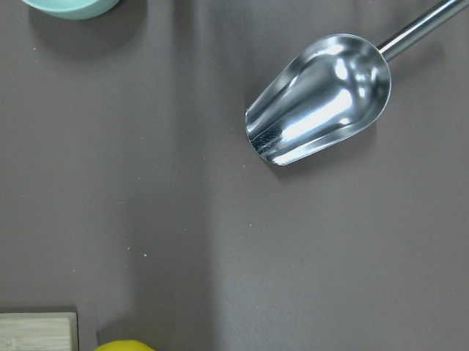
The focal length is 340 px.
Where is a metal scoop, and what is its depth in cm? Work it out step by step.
Location: (333, 91)
Edge pixels: (324, 37), (387, 100)
Apparent size = √((387 − 324)² + (100 − 37)²) = 89 px
Actual size ≈ 8.7 cm
Depth = focal length × actual size ÷ apparent size = 340 × 8.7 ÷ 89 = 33.2 cm
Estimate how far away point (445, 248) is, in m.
0.353
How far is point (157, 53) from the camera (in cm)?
37.3
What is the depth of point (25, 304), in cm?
36.7
